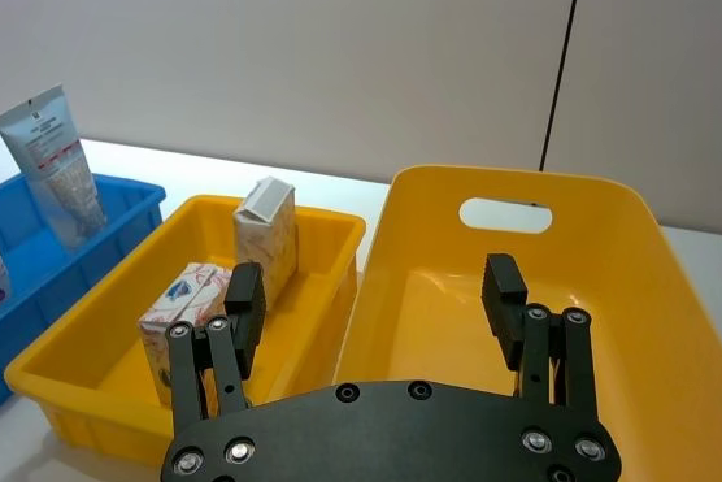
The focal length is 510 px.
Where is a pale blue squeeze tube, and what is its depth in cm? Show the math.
Pixel: (55, 161)
Opposite edges: (30, 185), (85, 156)
Apparent size = √((85 - 30)² + (185 - 156)²) = 62 px
Physical size ≈ 5.5 cm
Depth = focal length × physical size / apparent size = 510 × 5.5 / 62 = 45.2 cm
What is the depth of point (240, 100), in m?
0.69
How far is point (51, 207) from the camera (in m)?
0.47
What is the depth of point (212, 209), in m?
0.50
